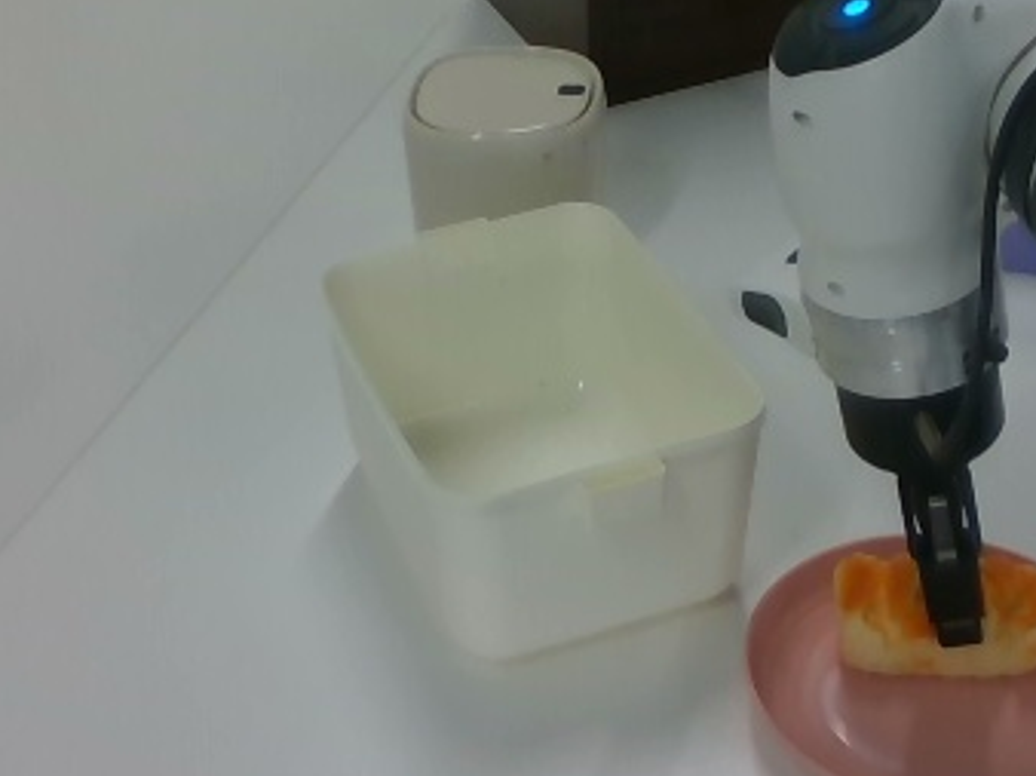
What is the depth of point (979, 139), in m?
0.77
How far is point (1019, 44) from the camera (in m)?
0.76
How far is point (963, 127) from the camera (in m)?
0.76
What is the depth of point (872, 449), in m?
0.87
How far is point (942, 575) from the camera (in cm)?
86.4
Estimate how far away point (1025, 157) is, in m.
0.74
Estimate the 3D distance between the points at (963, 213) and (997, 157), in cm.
2.6
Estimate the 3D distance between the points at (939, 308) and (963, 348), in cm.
2.8
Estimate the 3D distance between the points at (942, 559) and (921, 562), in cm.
1.0
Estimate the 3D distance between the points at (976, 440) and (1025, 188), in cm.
15.4
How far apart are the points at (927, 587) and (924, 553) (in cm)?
1.9
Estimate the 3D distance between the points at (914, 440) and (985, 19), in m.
0.20
